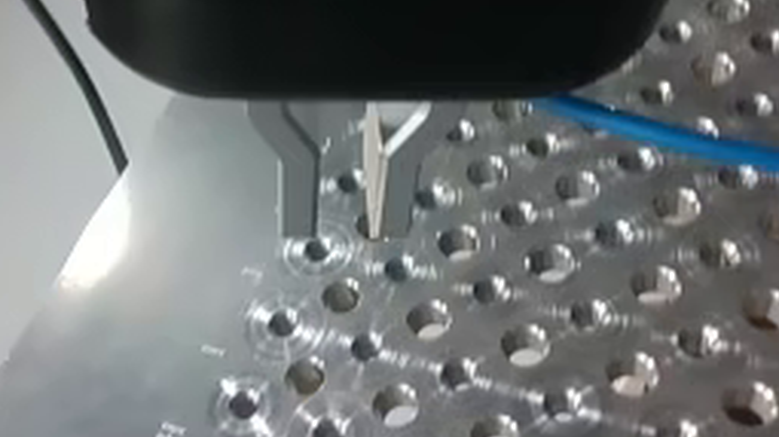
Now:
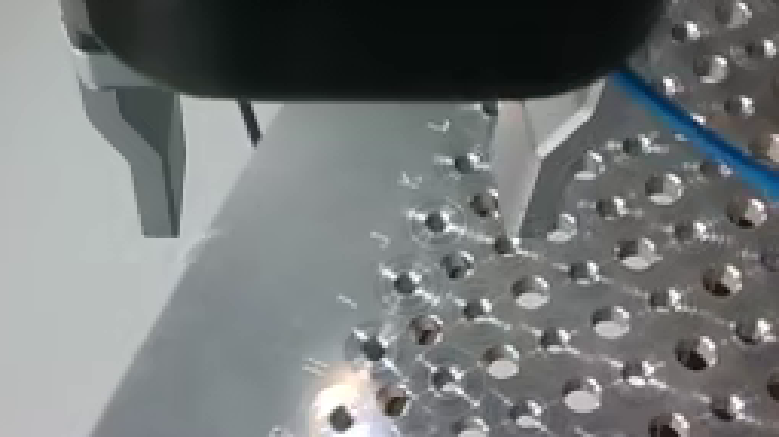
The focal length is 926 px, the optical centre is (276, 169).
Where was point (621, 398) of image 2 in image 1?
out of view
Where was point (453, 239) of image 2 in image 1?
[338, 266]
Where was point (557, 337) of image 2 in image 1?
[464, 372]
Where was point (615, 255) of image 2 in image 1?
[526, 268]
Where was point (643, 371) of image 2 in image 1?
[570, 404]
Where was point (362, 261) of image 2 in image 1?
[231, 302]
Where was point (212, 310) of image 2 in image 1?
[52, 376]
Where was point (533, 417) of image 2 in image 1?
out of view
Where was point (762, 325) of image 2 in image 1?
[709, 334]
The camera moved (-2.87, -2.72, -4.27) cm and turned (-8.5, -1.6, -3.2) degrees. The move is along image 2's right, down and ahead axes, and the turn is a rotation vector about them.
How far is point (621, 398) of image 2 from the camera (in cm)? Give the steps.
Same point in image 1: out of view, so can't triangulate
Depth ≈ 22.0 cm
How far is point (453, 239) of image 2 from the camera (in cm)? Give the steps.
Same point in image 1: (338, 266)
Lens distortion: small
Without the rotation = (338, 266) rotated by (8.5, 1.6, 3.2) degrees = (362, 132)
Shift in y = 132 - 239 = -107 px
Pixels from centre = 132 - 169 = -37 px
Depth = (focal length * move down - pixels from centre * move ahead) / shift = (926 * (-2.72) - (-37) * (-4.27)) / (-107) = (-2518.72 - 157.99) / (-107) = -2676.71 / (-107) = 25.0 cm
